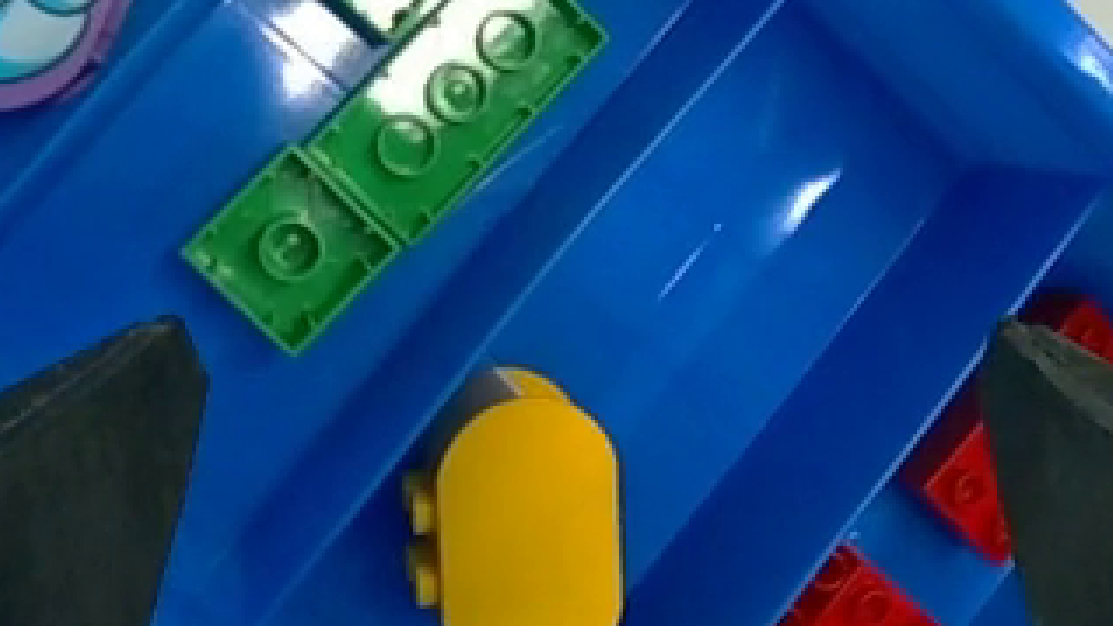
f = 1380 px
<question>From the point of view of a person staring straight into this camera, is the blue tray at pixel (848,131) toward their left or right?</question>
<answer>left</answer>
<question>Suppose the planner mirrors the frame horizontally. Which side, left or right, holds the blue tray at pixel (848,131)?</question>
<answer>left</answer>
